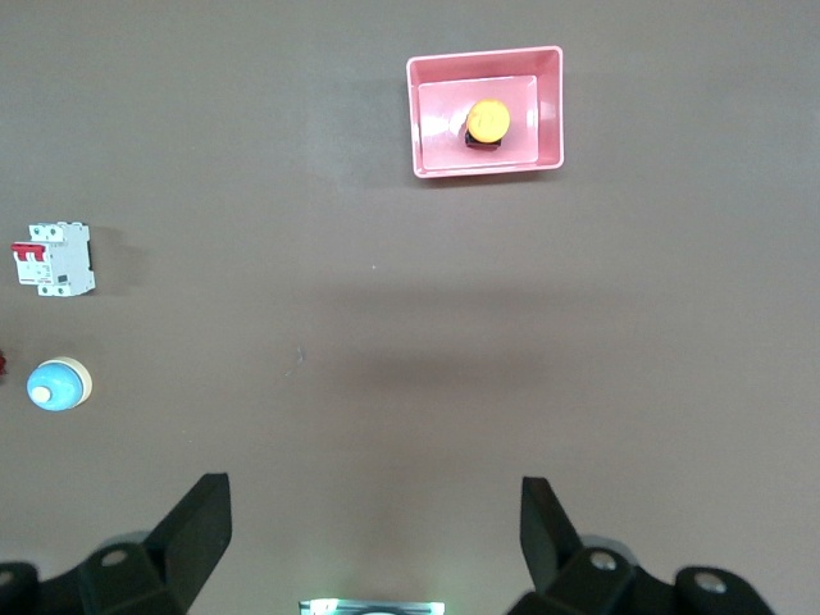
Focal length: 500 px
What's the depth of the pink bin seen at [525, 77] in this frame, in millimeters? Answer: 518 millimeters, roughly.
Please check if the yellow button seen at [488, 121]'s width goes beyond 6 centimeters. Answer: No
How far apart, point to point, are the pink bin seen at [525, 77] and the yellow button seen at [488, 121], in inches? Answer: Close to 4.1 inches.
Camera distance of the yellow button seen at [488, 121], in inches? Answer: Approximately 18.0 inches.
